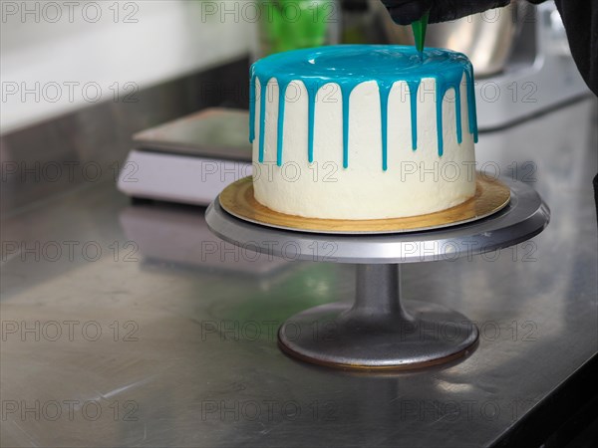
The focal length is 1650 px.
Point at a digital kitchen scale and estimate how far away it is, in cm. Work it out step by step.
Position in the image: (188, 157)
Edge pixels: (118, 184), (247, 135)
Span in pixels = √((247 - 118)² + (184 - 135)²) = 138 px
Real span ≈ 16.3 cm
Depth = focal length · real span / span in pixels = 1650 · 16.3 / 138 = 194.9 cm
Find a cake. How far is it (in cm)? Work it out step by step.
Position in the image: (363, 130)
Edge pixels: (249, 132), (476, 130)
Span in pixels = √((476 - 249)² + (132 - 130)²) = 227 px
Real span ≈ 19.4 cm
Depth = focal length · real span / span in pixels = 1650 · 19.4 / 227 = 141.0 cm
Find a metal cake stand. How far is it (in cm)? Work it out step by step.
Position in the image: (382, 286)
Edge pixels: (280, 328), (546, 223)
Span in pixels = √((546 - 280)² + (328 - 223)²) = 286 px
Real span ≈ 25.4 cm
Depth = focal length · real span / span in pixels = 1650 · 25.4 / 286 = 146.5 cm
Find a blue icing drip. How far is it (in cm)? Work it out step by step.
Position in the image: (359, 73)
Edge pixels: (251, 87), (472, 81)
Span in pixels = √((472 - 251)² + (87 - 81)²) = 221 px
Real span ≈ 19.3 cm
Depth = focal length · real span / span in pixels = 1650 · 19.3 / 221 = 144.1 cm
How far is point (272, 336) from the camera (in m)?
1.533
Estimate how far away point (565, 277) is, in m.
1.671
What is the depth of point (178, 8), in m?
2.282
